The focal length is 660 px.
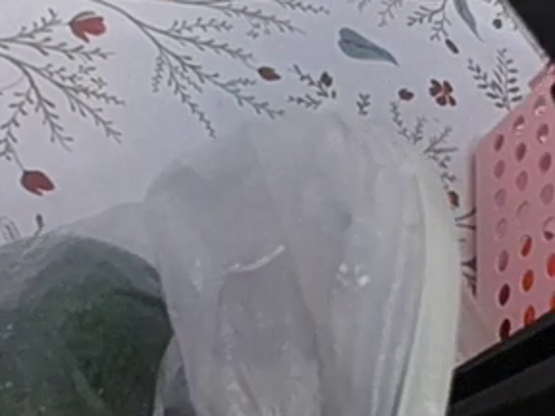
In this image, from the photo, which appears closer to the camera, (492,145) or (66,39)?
(66,39)

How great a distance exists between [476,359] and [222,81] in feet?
0.56

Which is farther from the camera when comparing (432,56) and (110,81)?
(432,56)

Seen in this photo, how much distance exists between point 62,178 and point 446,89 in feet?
0.63

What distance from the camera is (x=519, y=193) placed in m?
0.26

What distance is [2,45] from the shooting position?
24.1cm

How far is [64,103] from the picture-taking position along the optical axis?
240mm

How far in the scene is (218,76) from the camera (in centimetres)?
27.1

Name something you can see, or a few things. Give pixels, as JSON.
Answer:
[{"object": "dark green avocado", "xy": [29, 368]}]

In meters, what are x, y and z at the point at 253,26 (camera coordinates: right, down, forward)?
(-0.012, -0.082, 0.290)

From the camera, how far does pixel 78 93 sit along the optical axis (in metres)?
0.24

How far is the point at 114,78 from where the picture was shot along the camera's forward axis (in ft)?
0.83

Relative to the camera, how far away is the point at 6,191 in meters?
0.22

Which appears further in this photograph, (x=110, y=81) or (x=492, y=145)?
(x=492, y=145)

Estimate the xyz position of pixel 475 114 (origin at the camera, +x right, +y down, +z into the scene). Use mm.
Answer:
(99, -48, 319)

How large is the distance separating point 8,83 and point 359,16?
6.79 inches

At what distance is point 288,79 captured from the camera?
283mm

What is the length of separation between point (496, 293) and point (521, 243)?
0.087ft
